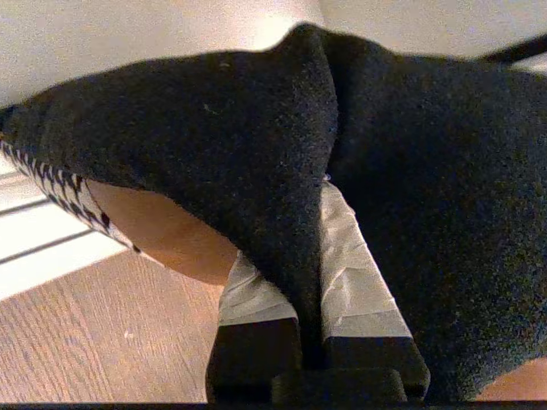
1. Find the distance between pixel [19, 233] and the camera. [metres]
0.343 metres
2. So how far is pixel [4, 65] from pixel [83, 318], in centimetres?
28.6 centimetres
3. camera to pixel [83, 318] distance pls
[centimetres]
43.3 centimetres
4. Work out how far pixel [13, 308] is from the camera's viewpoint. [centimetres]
38.6 centimetres
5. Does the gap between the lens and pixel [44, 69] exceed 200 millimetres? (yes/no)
Yes
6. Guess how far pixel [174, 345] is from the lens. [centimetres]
50.8 centimetres
